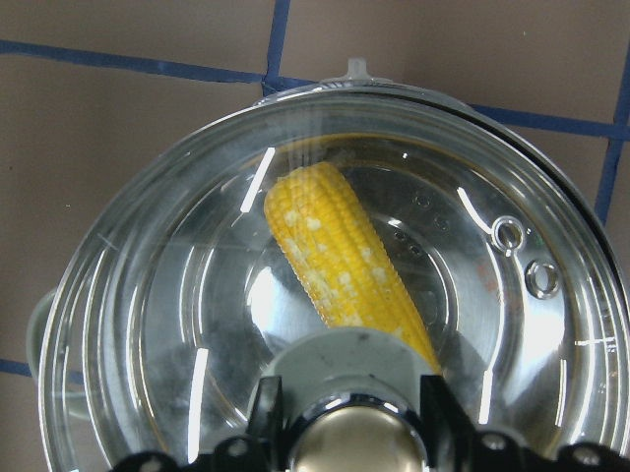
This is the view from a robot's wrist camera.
<question>Estimate how far from the lens pixel 562,114 is. Reply in plain English.</question>
<answer>Relative to the camera, pixel 562,114 sits at a depth of 31.1 cm.</answer>
<question>Work out how far pixel 582,437 is from pixel 438,257. Reply in plain English.</question>
<answer>A straight line from pixel 582,437 to pixel 438,257 would be 11.8 cm long.</answer>
<question>Say the depth of pixel 341,47. Reply in plain English.</question>
<answer>The z-distance from the camera to pixel 341,47 is 31.5 cm.</answer>
<question>Tell me the distance from the viewpoint to pixel 157,49. Reply in plain English.</question>
<answer>Along the camera's viewing axis, pixel 157,49 is 32.1 cm out.</answer>
<question>Camera-to-pixel 403,224 range? Reply in plain English.</question>
<answer>Pixel 403,224 lies at roughly 27.6 cm from the camera.</answer>
<question>Under 22 cm from the camera, pixel 438,257?</question>
<answer>nope</answer>
<question>What distance is there between pixel 403,69 and pixel 403,224? Reply in plain English.</question>
<answer>Straight-line distance, pixel 403,69 to pixel 403,224: 11.4 cm.</answer>
